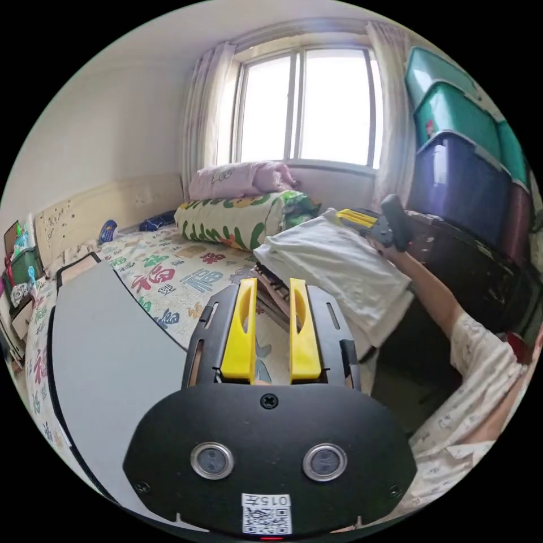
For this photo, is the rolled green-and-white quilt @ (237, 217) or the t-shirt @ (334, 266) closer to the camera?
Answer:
The t-shirt.
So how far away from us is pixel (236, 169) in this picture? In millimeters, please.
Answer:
1214 millimeters.
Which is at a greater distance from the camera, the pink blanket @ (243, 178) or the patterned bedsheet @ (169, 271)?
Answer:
The pink blanket.
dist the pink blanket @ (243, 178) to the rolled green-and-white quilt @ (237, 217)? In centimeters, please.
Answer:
37.2 centimeters.
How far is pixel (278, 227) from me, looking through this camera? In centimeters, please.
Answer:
106.2 centimeters.
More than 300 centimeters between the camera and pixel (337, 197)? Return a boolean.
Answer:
False
